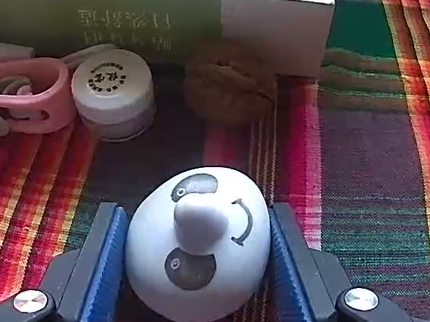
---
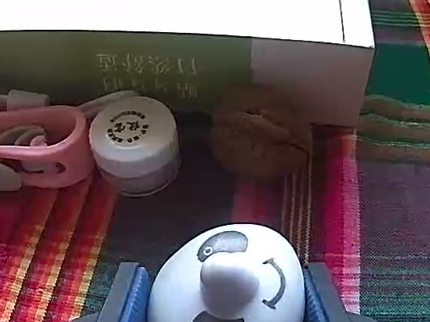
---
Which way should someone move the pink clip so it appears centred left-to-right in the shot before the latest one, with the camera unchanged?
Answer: Right
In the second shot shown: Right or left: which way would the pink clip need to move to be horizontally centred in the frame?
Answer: Right
